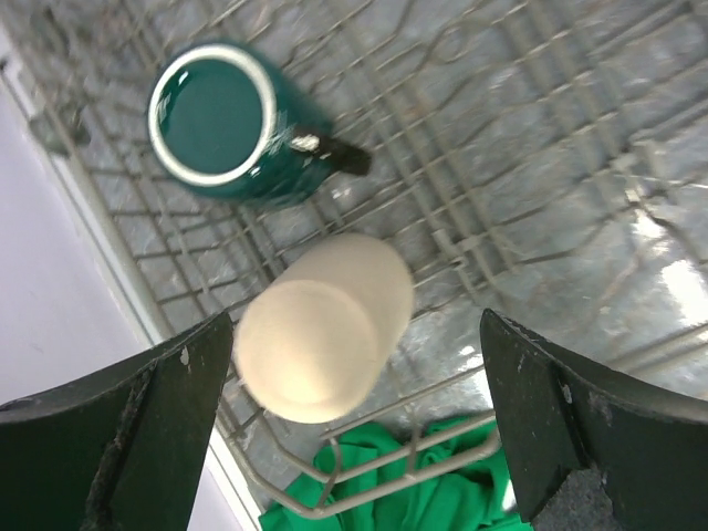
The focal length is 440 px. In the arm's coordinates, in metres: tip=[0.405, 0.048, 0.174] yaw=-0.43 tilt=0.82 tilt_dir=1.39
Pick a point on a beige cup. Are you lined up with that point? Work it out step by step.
Beige cup: pixel (318, 336)
Going straight down, the gripper lands at: (375, 305)
Gap right in the image ≈ -0.020 m
Gap up in the image ≈ -0.010 m
Image right, in the arm's axes = (cos(yaw), sin(yaw)) = (cos(-0.43), sin(-0.43)) = (0.909, -0.417)
Image up, in the arm's axes = (-sin(yaw), cos(yaw)) = (0.417, 0.909)
Move = gap right · image right + gap up · image up = -0.020 · (0.909, -0.417) + (-0.010) · (0.417, 0.909) = (-0.022, -0.001) m
Goal = tip + move = (0.405, 0.048) + (-0.022, -0.001) = (0.383, 0.047) m
Distance to move = √((-0.022)² + (-0.001)²) = 0.022 m
Lined up (within 0.02 m)? 0.022 ≥ 0.02, so no
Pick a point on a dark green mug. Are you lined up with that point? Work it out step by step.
Dark green mug: pixel (237, 133)
Going straight down, the gripper lands at: (375, 305)
Gap right in the image ≈ -0.077 m
Gap up in the image ≈ 0.080 m
Image right, in the arm's axes = (cos(yaw), sin(yaw)) = (cos(-0.43), sin(-0.43)) = (0.909, -0.417)
Image up, in the arm's axes = (-sin(yaw), cos(yaw)) = (0.417, 0.909)
Move = gap right · image right + gap up · image up = -0.077 · (0.909, -0.417) + 0.080 · (0.417, 0.909) = (-0.037, 0.105) m
Goal = tip + move = (0.405, 0.048) + (-0.037, 0.105) = (0.368, 0.153) m
Distance to move = √((-0.037)² + 0.105²) = 0.111 m
Lined up (within 0.02 m)? 0.111 ≥ 0.02, so no
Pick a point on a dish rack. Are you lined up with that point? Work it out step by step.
Dish rack: pixel (534, 129)
Going straight down, the gripper lands at: (375, 305)
Gap right in the image ≈ 0.076 m
Gap up in the image ≈ 0.094 m
Image right, in the arm's axes = (cos(yaw), sin(yaw)) = (cos(-0.43), sin(-0.43)) = (0.909, -0.417)
Image up, in the arm's axes = (-sin(yaw), cos(yaw)) = (0.417, 0.909)
Move = gap right · image right + gap up · image up = 0.076 · (0.909, -0.417) + 0.094 · (0.417, 0.909) = (0.108, 0.054) m
Goal = tip + move = (0.405, 0.048) + (0.108, 0.054) = (0.513, 0.102) m
Distance to move = √(0.108² + 0.054²) = 0.121 m
Lined up (within 0.02 m)? 0.121 ≥ 0.02, so no
